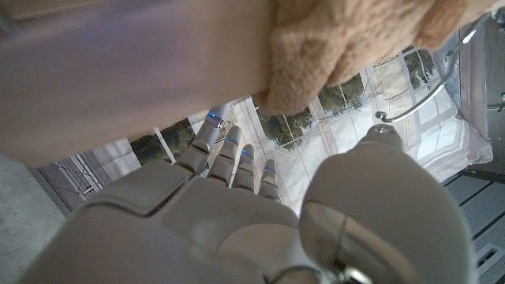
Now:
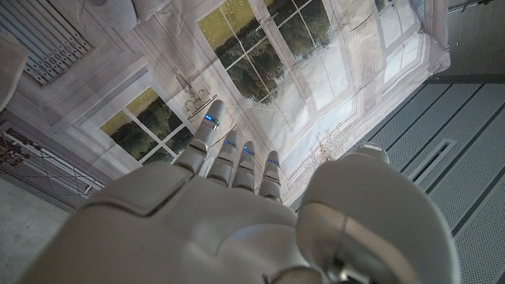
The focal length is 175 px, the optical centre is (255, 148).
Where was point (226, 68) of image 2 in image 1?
[255, 107]
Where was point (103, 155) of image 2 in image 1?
[117, 159]
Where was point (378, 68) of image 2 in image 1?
[411, 142]
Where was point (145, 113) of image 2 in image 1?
[169, 129]
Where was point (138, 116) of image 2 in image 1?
[162, 131]
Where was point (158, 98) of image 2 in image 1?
[185, 119]
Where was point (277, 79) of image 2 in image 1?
[304, 128]
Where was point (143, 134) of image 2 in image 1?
[160, 149]
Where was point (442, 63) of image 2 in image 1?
[483, 154]
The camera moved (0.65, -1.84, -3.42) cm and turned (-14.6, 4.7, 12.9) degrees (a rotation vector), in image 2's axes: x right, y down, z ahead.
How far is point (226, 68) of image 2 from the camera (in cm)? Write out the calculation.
Same point in image 1: (255, 107)
Lens distortion: small, but non-square pixels can throw off triangulation
Estimated depth ~ 51.2 cm
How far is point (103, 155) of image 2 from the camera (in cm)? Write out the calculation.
Same point in image 1: (117, 159)
Lens distortion: small
Corrected for the turn = (117, 159) rotated by (14.6, -4.7, -12.9) degrees = (95, 148)
Parallax in x = 95 - 103 = -8 px, too small to triangulate
Estimated depth ~ 47.6 cm
